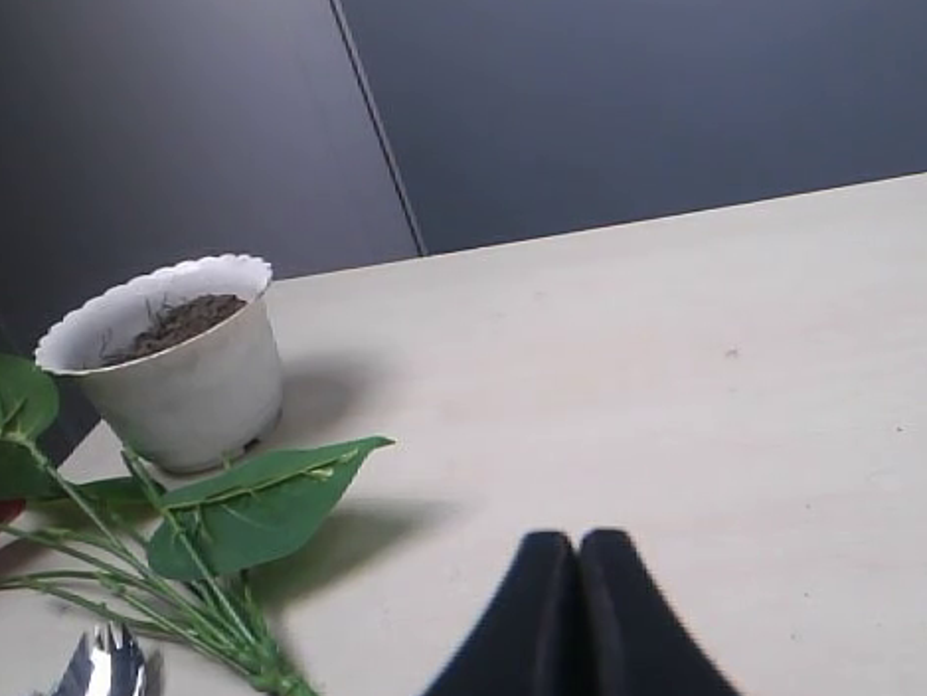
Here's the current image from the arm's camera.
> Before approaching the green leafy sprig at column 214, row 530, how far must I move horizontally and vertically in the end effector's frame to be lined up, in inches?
6.4 inches left and 6.5 inches down
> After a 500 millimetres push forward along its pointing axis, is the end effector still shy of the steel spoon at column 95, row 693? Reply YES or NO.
NO
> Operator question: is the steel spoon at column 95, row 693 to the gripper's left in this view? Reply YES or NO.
YES
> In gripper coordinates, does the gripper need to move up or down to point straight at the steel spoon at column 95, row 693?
down
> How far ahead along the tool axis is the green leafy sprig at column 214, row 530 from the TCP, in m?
0.290 metres
